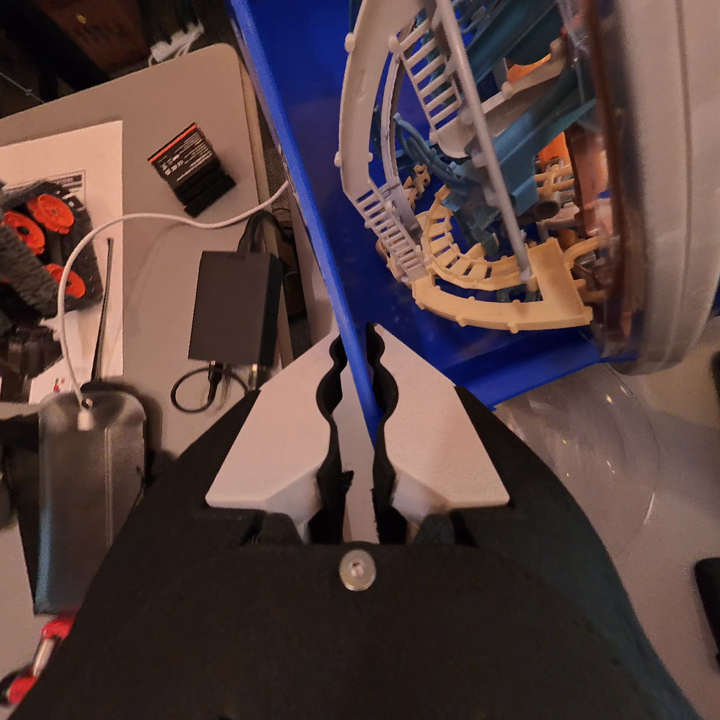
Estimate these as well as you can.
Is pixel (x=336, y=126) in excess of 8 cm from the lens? Yes.
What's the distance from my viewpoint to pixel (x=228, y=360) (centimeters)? About 26 cm.
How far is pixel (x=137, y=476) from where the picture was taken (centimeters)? About 27 cm.
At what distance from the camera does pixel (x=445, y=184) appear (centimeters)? About 14 cm.
